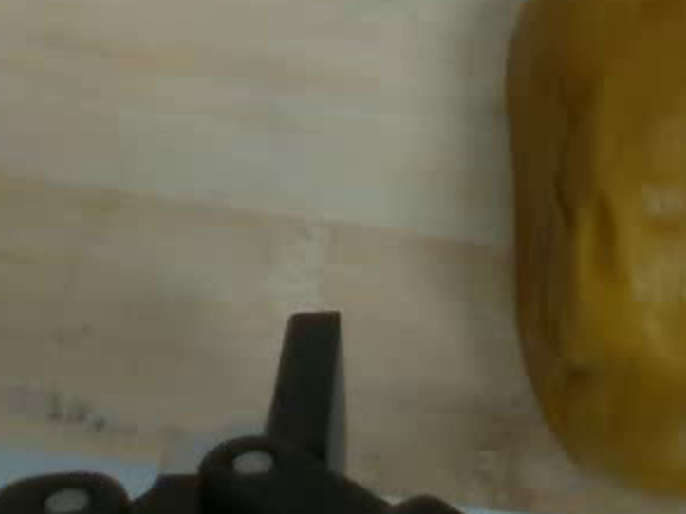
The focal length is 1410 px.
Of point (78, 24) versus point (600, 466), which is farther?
point (78, 24)

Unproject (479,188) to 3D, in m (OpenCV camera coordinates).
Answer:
(0.023, -0.012, 0.238)

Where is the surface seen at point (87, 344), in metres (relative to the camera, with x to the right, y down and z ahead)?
(-0.042, 0.014, 0.234)

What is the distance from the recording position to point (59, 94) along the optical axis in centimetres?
23.9

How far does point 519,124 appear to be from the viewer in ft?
0.714

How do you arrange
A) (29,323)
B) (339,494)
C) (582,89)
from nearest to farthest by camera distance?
(339,494)
(582,89)
(29,323)

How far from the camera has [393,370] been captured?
0.234 meters

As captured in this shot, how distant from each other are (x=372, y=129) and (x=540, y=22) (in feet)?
0.126

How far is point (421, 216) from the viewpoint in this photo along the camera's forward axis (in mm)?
237

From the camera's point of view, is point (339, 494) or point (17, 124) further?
point (17, 124)

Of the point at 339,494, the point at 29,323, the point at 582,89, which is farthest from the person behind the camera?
the point at 29,323

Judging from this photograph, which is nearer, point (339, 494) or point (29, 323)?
point (339, 494)

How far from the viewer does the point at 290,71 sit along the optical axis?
0.240 m

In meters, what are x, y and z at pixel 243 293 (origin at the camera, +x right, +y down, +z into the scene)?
(-0.016, 0.006, 0.235)

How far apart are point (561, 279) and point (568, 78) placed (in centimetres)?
3.0

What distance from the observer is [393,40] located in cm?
24.1

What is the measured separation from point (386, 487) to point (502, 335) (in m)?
0.031

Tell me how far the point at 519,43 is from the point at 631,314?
0.053 m

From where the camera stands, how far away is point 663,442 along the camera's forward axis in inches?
7.65

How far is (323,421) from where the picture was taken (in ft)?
0.495

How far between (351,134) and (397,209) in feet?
0.050

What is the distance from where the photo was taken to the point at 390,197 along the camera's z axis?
238mm

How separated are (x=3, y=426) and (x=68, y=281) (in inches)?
0.99
